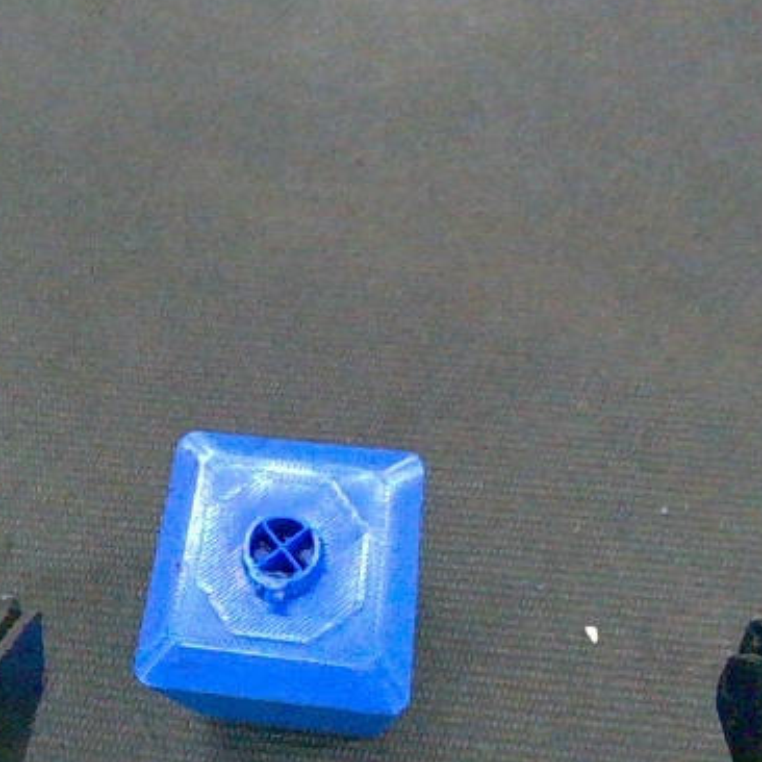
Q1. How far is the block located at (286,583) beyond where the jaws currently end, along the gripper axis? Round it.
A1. 1 inch

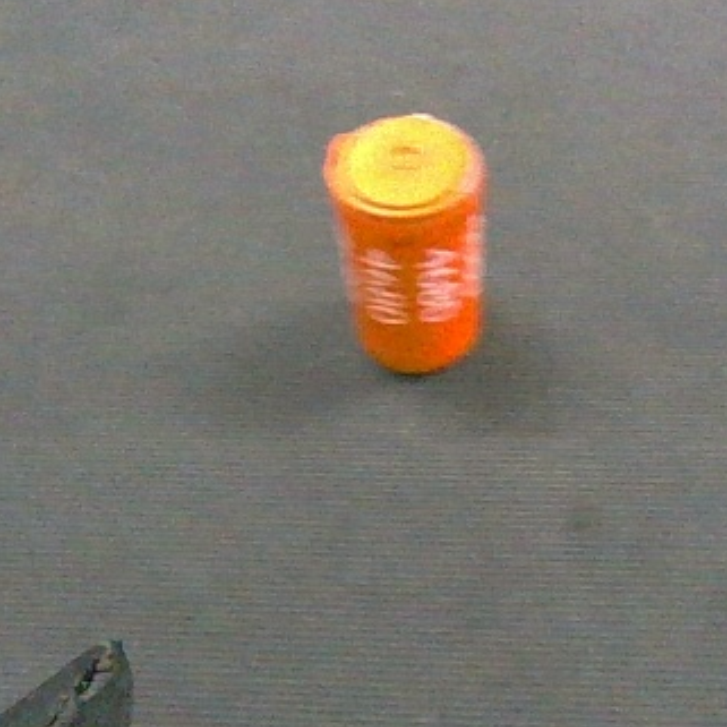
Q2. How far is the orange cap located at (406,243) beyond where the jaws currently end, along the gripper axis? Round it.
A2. 7 inches

